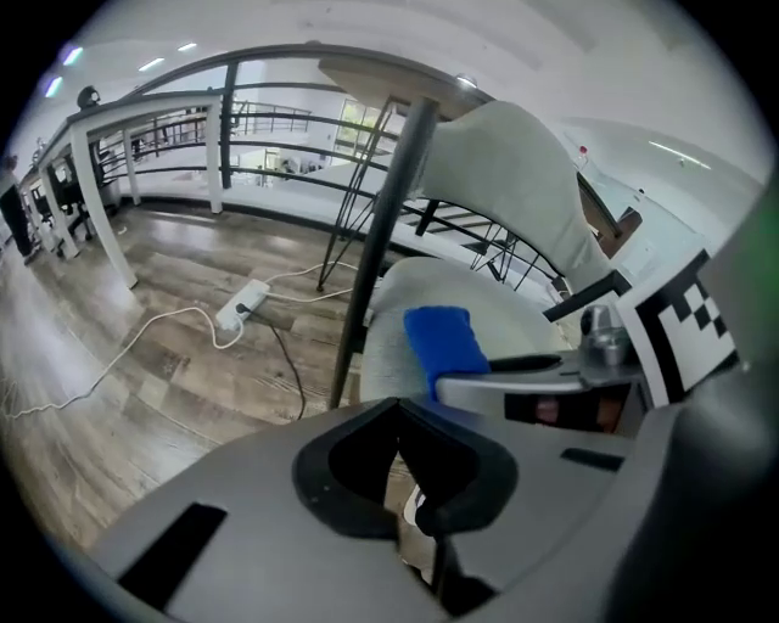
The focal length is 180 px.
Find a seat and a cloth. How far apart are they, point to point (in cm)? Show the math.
Seat: at (500, 304), depth ≈ 30.1 cm
Cloth: at (446, 344), depth ≈ 13.7 cm
Gap in the image plane ≈ 15.5 cm
Depth gap = 30.1 − 13.7 = 16.4 cm
Distance = √(gap in the image plane² + depth gap²) = √(15.5² + 16.4²) = 22.6 cm
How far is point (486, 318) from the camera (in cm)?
25.5
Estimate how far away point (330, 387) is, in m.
0.522
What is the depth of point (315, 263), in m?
0.827
